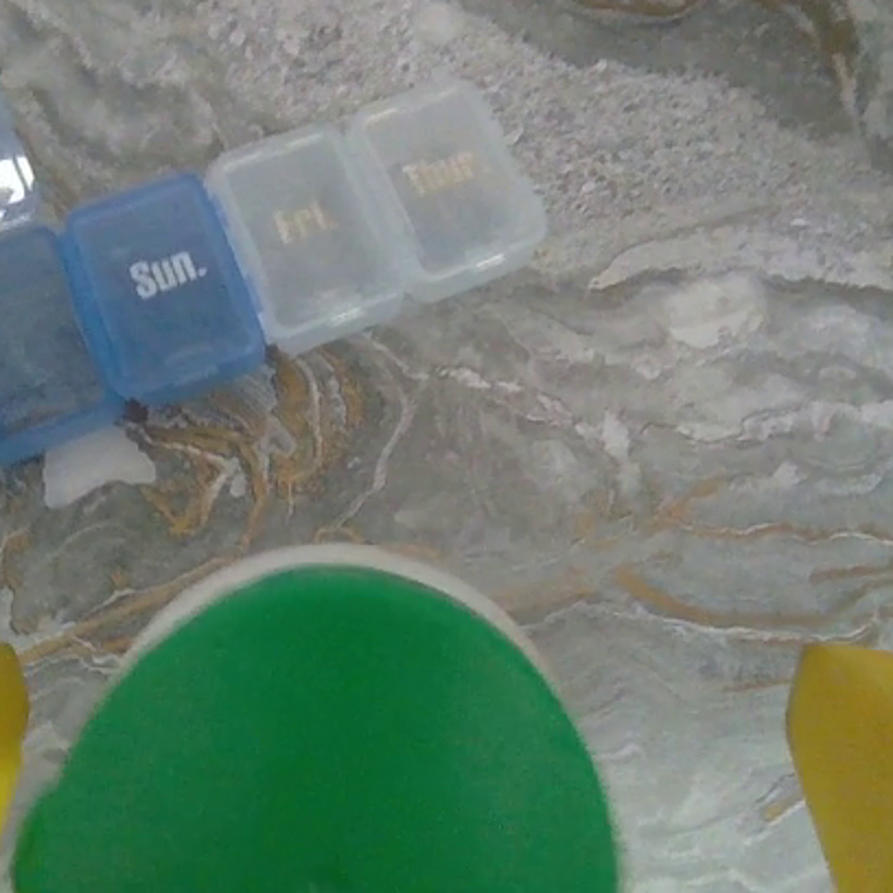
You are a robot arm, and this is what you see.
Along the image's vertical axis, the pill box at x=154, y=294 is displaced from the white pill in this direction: up.
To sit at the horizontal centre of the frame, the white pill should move right.
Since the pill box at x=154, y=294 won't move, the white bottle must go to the left in the image to meet it.
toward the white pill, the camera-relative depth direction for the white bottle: farther
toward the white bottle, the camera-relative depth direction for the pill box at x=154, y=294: closer
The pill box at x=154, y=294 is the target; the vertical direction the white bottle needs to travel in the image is up.
